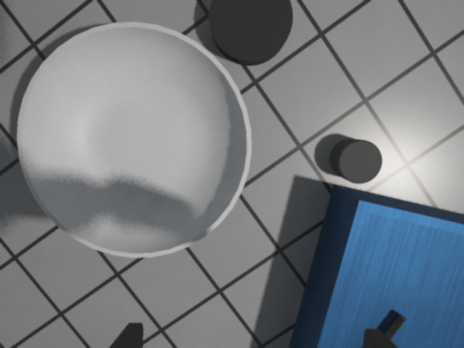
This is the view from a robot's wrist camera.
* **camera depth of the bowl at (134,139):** 27.5 cm
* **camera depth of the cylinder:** 25.4 cm
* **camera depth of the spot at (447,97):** 27.2 cm
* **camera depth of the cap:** 24.6 cm
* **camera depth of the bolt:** 28.4 cm
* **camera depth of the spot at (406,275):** 28.7 cm
